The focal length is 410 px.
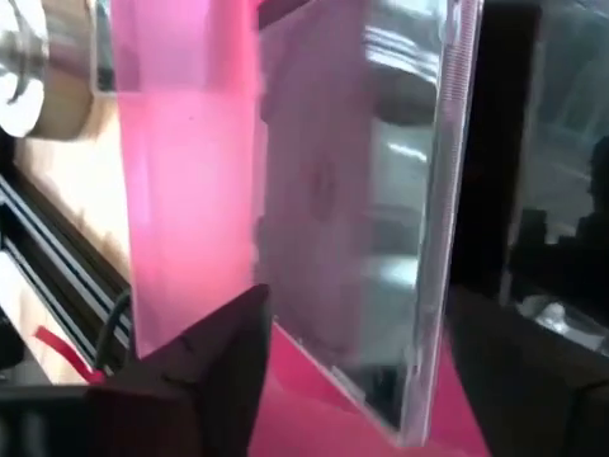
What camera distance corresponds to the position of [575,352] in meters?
0.067

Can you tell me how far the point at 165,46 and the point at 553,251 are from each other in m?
0.164

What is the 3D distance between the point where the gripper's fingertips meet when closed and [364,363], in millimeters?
17

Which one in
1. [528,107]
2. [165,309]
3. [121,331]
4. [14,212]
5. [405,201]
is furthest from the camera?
[14,212]

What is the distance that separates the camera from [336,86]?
0.131 meters

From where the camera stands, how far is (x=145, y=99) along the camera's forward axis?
0.551 ft

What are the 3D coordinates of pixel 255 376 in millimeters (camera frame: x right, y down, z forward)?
(-11, 32, 90)

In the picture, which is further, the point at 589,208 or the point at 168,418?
the point at 589,208

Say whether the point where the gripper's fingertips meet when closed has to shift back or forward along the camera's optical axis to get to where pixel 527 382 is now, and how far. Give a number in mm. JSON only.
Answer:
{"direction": "back", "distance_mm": 40}

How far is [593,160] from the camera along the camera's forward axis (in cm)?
11.8

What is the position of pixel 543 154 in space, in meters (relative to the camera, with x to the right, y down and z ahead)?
(0.075, -0.023, 0.124)

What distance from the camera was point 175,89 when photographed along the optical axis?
0.174 m

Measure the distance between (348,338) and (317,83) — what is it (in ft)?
0.278

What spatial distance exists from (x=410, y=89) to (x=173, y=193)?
11.1 centimetres

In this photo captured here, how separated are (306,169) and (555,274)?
3.51 inches

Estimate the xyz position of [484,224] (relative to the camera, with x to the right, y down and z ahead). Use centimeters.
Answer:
(6.1, -0.2, 13.7)

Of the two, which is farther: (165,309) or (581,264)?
(165,309)

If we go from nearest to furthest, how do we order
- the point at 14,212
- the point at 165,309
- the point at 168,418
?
the point at 168,418 < the point at 165,309 < the point at 14,212

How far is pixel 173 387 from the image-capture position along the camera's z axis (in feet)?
0.189

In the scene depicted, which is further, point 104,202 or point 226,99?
point 104,202

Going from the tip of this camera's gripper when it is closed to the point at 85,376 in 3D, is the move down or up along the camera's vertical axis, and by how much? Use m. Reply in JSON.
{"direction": "down", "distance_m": 0.091}

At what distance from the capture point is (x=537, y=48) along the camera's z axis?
12.2 cm

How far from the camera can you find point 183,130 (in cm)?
17.7

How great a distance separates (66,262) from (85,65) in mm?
153

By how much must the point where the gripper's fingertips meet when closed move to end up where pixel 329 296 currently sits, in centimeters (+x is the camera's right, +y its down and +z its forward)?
(-0.7, 0.1, 2.2)

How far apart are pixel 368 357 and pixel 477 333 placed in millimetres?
35

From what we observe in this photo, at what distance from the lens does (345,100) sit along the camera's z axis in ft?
0.418
